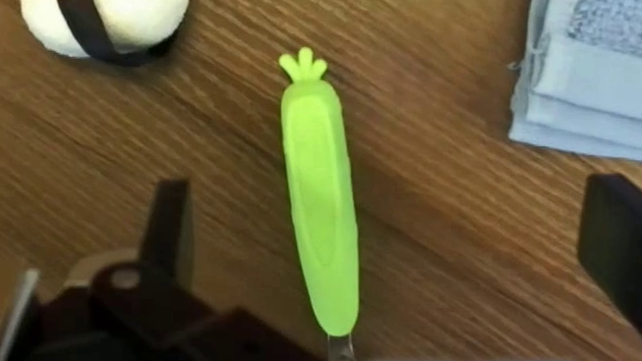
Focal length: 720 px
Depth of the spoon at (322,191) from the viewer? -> about 24.1 cm
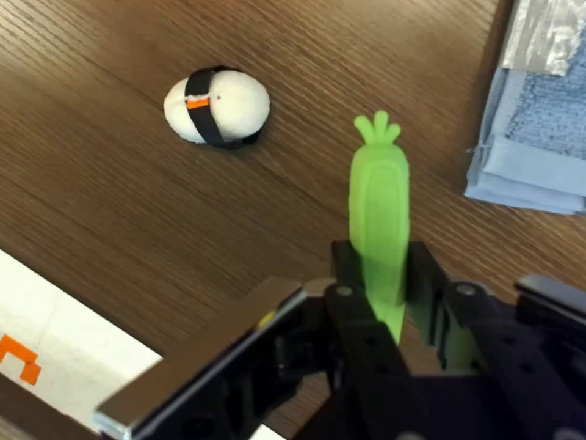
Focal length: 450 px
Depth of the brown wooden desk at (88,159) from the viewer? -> about 28.7 cm
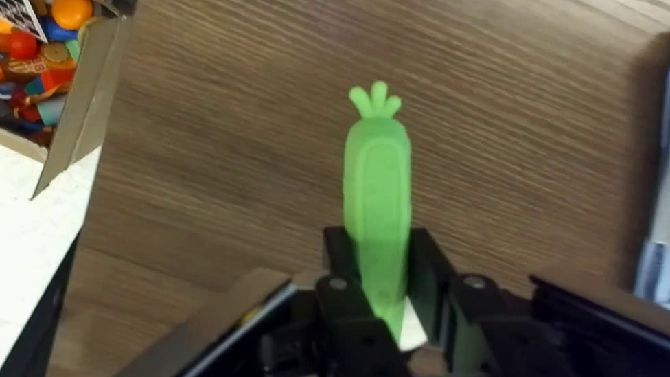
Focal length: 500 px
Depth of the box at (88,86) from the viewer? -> about 75.1 cm
